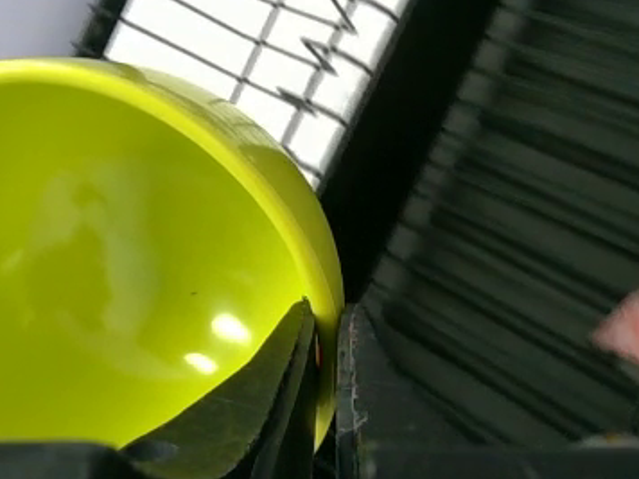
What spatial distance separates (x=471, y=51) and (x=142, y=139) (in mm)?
264

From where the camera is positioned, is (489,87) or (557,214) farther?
(489,87)

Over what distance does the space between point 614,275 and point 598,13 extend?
0.139 metres

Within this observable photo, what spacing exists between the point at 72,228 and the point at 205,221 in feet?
0.116

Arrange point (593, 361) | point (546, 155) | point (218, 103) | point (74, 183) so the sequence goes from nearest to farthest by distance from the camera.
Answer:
point (218, 103) < point (74, 183) < point (593, 361) < point (546, 155)

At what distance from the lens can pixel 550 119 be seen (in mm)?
368

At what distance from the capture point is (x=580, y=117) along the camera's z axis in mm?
358

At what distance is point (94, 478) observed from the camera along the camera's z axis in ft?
0.112

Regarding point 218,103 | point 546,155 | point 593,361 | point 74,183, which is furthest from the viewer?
point 546,155

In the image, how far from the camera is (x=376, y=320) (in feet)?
1.349

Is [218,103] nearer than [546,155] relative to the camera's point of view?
Yes

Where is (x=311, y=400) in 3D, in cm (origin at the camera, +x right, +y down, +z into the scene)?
(-0.1, 2.4, 10.7)

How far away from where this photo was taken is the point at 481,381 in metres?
0.365

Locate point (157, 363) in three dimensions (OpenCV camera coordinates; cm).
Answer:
(-4.4, 3.4, 19.6)

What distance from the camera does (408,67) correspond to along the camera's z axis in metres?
0.353

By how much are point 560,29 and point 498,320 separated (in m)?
0.159

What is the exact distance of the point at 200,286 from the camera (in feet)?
0.640

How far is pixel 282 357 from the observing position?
11.0 centimetres

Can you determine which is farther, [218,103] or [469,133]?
[469,133]

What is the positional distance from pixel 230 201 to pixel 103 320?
0.052 m

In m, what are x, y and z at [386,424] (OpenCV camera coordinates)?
(0.008, 0.022, 0.084)

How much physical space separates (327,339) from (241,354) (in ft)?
0.233

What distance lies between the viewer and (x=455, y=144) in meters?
0.398
